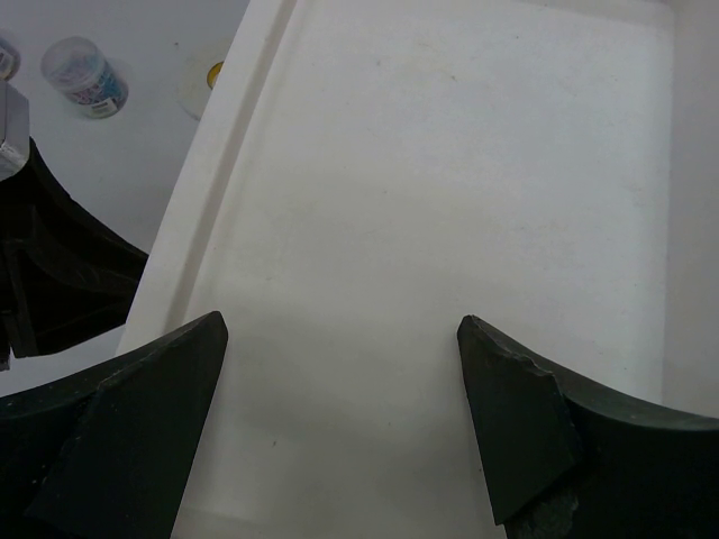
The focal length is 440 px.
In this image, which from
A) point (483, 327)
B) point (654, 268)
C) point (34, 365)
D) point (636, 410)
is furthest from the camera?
point (34, 365)

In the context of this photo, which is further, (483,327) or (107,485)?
(483,327)

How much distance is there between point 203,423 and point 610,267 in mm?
146

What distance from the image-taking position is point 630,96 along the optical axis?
17.4 cm

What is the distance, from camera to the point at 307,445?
0.141 m

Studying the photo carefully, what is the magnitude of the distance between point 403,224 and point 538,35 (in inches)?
4.12

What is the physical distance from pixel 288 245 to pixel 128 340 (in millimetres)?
63

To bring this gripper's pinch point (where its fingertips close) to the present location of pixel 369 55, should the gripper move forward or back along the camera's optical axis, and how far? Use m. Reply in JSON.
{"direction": "forward", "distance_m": 0.034}

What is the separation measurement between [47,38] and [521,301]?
61.9 centimetres

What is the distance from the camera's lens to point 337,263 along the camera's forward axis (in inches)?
6.22

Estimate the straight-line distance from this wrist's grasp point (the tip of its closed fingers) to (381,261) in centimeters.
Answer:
2.7

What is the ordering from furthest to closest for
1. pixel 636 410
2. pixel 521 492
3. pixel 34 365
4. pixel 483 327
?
pixel 34 365, pixel 483 327, pixel 521 492, pixel 636 410

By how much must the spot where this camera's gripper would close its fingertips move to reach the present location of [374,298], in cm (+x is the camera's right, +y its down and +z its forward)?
(1.1, -0.9, 0.5)

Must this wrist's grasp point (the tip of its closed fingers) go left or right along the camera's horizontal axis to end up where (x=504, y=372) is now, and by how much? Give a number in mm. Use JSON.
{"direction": "right", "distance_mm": 41}

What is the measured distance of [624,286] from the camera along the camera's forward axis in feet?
0.499

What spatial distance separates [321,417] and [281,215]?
0.074 m

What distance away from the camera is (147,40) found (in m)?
0.498

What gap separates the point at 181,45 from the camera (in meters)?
0.494

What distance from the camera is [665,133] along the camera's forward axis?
16.9cm

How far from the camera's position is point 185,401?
0.118 m

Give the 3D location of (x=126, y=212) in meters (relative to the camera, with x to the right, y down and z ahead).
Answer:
(-0.234, -0.064, 0.438)

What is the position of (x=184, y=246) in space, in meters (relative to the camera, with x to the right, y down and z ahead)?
(-0.062, -0.011, 0.156)

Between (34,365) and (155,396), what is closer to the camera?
(155,396)

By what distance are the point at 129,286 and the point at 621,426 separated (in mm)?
263

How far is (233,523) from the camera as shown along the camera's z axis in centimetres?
13.3

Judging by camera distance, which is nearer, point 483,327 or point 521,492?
point 521,492

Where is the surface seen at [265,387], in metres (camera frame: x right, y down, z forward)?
(-0.031, 0.037, 0.146)
